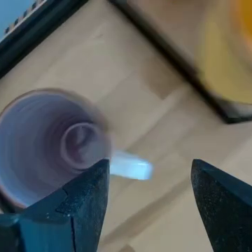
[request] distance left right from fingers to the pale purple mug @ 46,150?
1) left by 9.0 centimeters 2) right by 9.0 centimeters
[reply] 1
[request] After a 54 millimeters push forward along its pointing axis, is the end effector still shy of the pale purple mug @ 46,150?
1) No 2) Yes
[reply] 2
